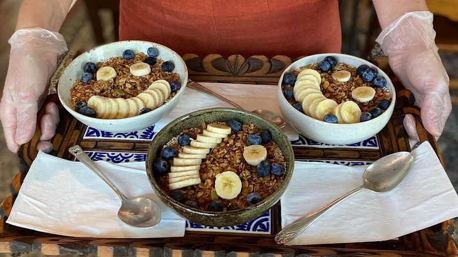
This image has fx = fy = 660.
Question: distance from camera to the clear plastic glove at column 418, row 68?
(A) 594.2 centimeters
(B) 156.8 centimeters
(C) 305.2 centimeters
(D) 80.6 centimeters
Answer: (D) 80.6 centimeters

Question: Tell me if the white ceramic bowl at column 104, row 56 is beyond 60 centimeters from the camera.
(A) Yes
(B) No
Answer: (A) Yes

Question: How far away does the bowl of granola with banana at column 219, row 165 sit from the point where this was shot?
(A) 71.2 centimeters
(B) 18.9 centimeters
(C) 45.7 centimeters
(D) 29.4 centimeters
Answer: (A) 71.2 centimeters

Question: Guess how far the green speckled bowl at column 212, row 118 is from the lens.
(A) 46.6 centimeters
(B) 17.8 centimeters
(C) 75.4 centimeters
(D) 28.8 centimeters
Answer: (C) 75.4 centimeters

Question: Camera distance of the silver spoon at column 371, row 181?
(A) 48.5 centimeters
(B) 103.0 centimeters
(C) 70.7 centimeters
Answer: (C) 70.7 centimeters

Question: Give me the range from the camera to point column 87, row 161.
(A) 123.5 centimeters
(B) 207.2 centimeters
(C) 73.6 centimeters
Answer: (C) 73.6 centimeters

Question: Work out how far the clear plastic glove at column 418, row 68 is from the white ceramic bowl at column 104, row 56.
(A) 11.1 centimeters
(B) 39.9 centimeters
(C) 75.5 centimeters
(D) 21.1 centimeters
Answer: (B) 39.9 centimeters

